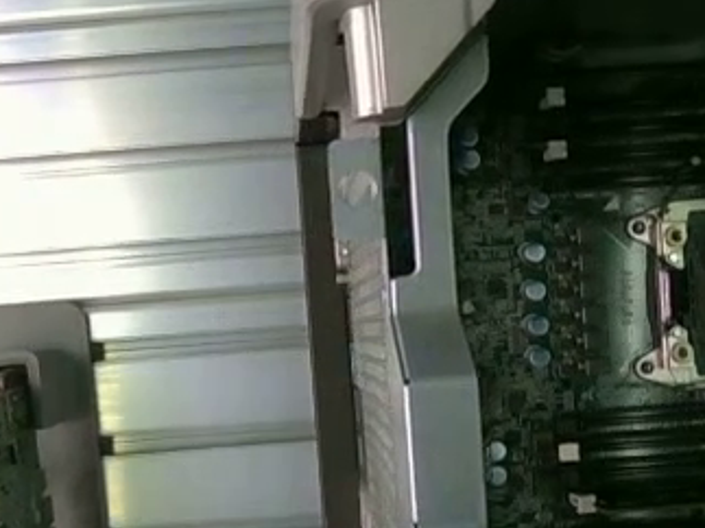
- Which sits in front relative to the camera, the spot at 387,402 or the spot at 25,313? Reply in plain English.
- The spot at 387,402 is closest.
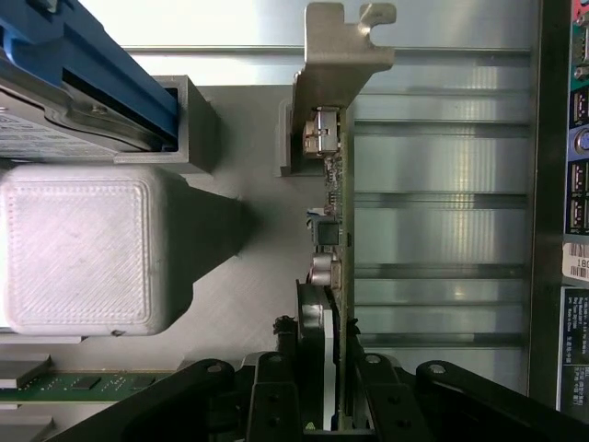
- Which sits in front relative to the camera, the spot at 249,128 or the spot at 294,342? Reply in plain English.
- The spot at 294,342 is closest.
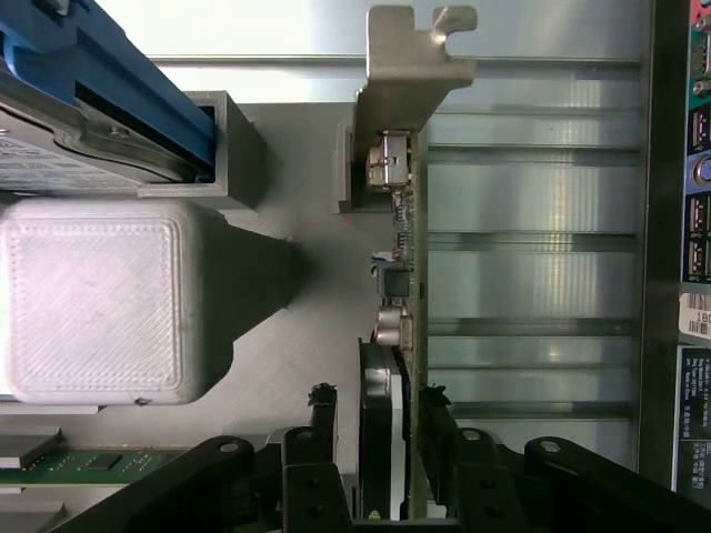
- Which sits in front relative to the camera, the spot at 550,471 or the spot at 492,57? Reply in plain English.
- The spot at 550,471 is closest.
